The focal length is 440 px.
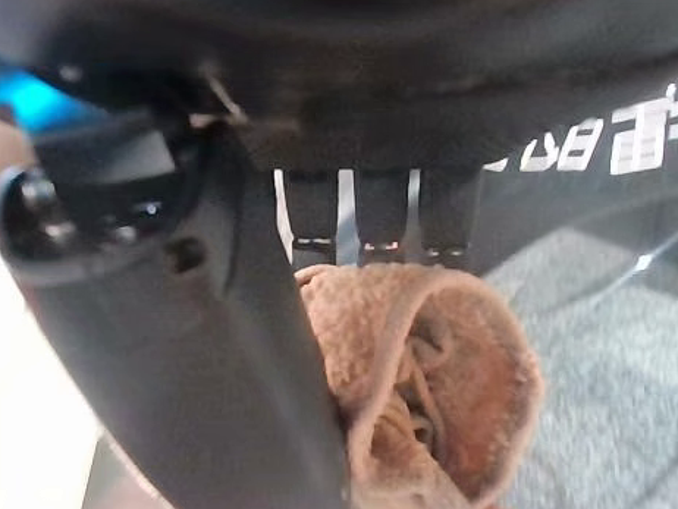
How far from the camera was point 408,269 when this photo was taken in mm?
91

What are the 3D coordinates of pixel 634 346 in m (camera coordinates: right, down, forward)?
(0.286, 0.089, 0.421)

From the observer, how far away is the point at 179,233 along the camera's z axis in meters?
0.049

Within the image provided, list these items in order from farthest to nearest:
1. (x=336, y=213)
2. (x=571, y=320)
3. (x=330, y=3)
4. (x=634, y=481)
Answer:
1. (x=571, y=320)
2. (x=634, y=481)
3. (x=336, y=213)
4. (x=330, y=3)

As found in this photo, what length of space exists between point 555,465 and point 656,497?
84 millimetres

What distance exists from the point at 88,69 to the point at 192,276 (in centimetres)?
2.6

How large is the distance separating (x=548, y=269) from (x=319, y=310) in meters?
0.486

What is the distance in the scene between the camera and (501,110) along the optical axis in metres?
0.063

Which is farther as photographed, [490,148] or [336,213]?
[336,213]

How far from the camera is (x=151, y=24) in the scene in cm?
4.7

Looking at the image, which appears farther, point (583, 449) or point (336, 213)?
point (583, 449)

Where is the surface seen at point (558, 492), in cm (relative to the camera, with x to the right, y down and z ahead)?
(21.4, 23.1, 41.2)

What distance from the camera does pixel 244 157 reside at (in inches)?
2.44

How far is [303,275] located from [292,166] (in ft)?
0.113

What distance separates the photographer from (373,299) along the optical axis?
3.45 inches

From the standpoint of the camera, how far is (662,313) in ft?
1.367

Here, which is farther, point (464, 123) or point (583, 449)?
point (583, 449)

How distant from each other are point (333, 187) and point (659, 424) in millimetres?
425

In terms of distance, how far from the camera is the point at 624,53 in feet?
0.182

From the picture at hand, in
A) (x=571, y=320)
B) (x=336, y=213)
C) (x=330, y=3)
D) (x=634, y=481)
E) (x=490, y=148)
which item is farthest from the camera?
(x=571, y=320)

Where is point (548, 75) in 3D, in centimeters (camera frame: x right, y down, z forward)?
(2.6, -2.2, 5.7)

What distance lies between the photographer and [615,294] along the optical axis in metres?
0.452

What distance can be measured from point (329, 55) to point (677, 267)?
0.497 meters
